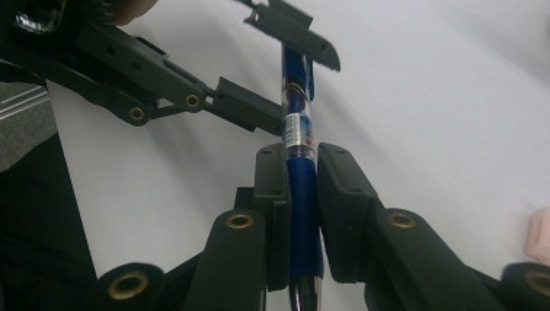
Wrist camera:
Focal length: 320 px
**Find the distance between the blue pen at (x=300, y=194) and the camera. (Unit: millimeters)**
About 87 mm

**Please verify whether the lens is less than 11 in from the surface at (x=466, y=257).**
Yes

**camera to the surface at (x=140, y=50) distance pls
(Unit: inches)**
About 4.7 in

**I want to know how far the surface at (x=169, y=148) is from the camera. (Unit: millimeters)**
About 182 mm

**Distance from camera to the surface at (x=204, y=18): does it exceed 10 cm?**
Yes

